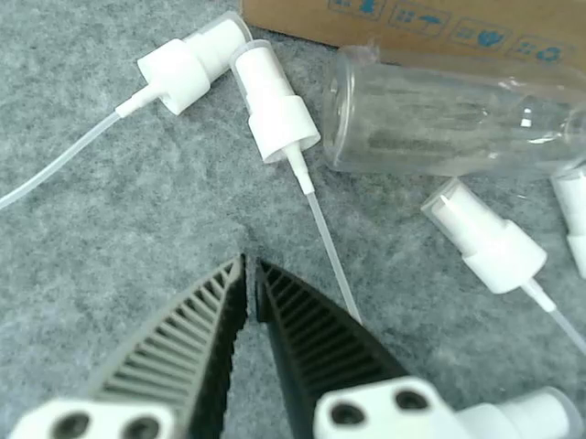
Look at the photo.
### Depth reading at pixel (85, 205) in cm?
Looks like 15.1 cm.

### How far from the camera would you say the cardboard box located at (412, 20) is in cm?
Looks like 13.7 cm.

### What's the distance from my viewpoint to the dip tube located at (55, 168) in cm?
Estimated at 14.7 cm.

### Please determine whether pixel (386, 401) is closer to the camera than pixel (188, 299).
yes

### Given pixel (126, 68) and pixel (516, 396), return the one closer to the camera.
That's pixel (516, 396).

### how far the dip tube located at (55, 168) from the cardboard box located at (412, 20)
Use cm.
~13.3 cm

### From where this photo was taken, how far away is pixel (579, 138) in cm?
Maybe 13.2 cm.

